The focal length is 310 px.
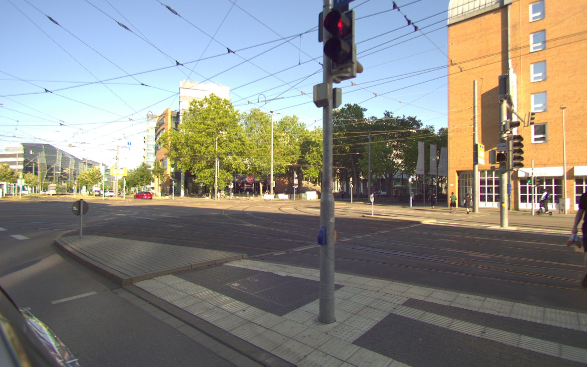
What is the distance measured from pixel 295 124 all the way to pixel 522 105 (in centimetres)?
5366

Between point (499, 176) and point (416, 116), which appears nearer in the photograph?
point (499, 176)

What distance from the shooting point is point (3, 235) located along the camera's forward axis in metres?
9.77

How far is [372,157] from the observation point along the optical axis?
158 feet

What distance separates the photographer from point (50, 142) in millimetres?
26194

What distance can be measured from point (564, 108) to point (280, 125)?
55524mm

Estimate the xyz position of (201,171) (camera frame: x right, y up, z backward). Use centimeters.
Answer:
(-1742, 214, -6106)

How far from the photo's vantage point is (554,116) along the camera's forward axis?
26803 mm

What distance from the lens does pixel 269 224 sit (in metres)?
13.6

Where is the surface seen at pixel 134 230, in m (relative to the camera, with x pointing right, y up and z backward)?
(-5.59, -1.70, -11.08)

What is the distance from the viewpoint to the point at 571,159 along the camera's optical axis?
85.3 ft

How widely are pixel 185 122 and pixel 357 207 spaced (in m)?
43.2

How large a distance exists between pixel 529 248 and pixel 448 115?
93.2 ft

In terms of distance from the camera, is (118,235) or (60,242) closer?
(60,242)

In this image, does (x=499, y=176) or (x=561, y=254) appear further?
(x=499, y=176)

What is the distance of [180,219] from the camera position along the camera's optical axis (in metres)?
15.7

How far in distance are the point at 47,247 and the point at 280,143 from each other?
6253 cm

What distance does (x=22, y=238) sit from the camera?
9.00 m

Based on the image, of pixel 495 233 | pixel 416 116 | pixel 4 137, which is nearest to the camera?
pixel 495 233

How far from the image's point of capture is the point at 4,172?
5379cm

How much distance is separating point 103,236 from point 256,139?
59747mm

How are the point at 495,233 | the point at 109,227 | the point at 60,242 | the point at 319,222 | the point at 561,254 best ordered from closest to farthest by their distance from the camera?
the point at 561,254 → the point at 60,242 → the point at 495,233 → the point at 109,227 → the point at 319,222

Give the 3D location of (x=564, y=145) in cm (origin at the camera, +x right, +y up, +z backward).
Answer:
(2378, 313, -2633)
